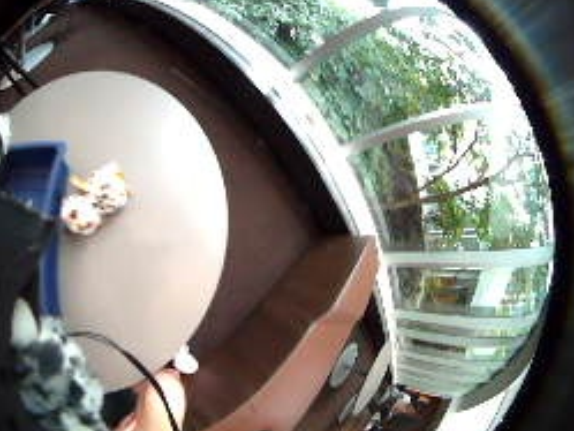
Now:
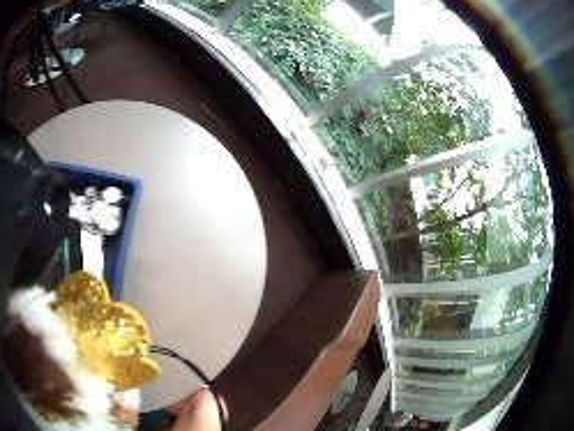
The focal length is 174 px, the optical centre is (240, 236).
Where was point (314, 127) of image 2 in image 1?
[299, 82]
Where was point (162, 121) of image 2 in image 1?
[108, 82]
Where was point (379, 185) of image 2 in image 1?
[375, 143]
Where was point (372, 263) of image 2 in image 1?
[370, 228]
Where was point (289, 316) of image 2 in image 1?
[279, 287]
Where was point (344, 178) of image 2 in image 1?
[336, 136]
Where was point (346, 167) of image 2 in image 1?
[340, 127]
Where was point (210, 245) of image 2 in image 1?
[156, 203]
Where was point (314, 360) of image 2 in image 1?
[305, 335]
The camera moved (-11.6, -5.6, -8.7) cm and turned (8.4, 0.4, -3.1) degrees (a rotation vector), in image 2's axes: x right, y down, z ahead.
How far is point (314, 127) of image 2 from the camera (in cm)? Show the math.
In image 1: (299, 82)
Lens distortion: too large to triangulate
Depth by eye ≈ 120.0 cm
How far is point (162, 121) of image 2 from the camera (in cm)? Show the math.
In image 1: (108, 82)
Lens distortion: too large to triangulate
Depth by eye ≈ 45.0 cm
